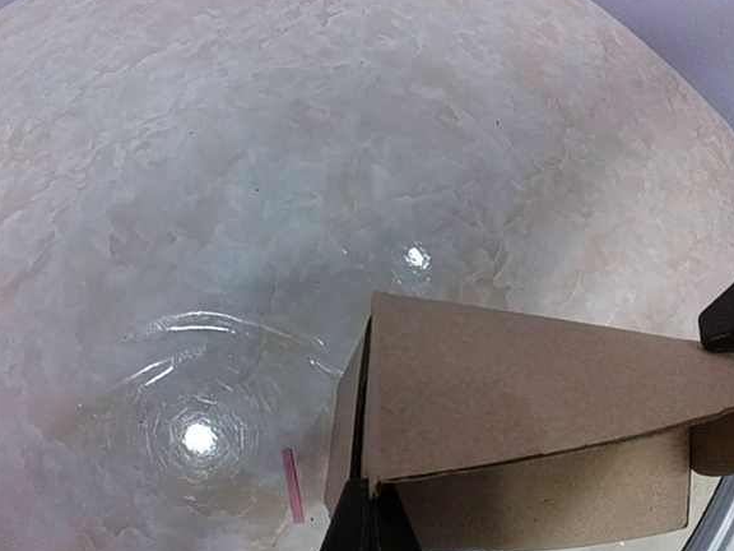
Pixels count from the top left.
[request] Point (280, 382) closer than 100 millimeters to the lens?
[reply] no
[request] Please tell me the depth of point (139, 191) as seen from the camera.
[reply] 232 millimeters
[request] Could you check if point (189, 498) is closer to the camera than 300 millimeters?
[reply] yes
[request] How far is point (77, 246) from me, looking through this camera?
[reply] 214 millimeters
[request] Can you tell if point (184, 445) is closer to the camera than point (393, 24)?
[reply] yes
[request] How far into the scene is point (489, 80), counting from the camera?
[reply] 310 millimeters
